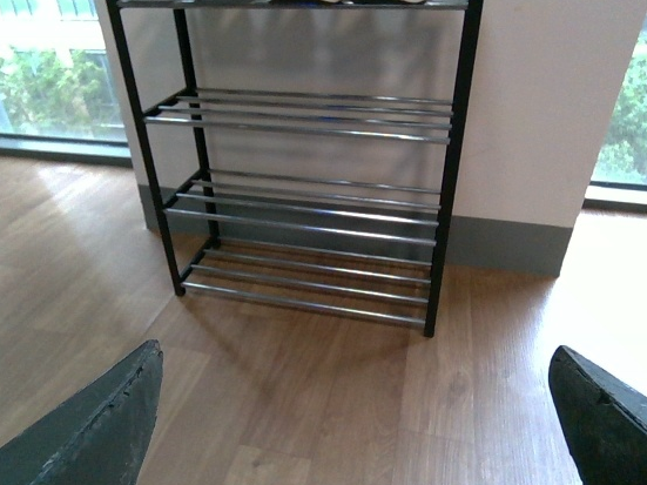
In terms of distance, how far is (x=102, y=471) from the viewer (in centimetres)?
7.5

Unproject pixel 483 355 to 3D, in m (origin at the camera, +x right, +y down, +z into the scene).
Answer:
(0.273, 0.193, 0.798)

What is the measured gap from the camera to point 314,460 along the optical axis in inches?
25.48

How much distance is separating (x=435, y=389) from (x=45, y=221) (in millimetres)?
1064

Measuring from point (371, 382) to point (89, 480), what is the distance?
721 millimetres

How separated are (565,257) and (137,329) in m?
0.913

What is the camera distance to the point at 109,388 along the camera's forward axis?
0.080 m

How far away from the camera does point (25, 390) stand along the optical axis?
0.760 m

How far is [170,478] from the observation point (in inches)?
24.96

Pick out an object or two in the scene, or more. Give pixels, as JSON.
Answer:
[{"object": "white wall", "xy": [553, 95]}]

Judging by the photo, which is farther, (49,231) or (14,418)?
(49,231)

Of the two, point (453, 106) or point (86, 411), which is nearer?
point (86, 411)

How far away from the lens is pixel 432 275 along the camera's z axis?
775mm

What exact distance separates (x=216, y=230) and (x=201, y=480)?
57.0 centimetres

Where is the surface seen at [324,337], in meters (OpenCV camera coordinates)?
(0.002, 0.172, 0.845)

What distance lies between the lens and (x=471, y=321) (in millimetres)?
872

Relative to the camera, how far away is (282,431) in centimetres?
68.8
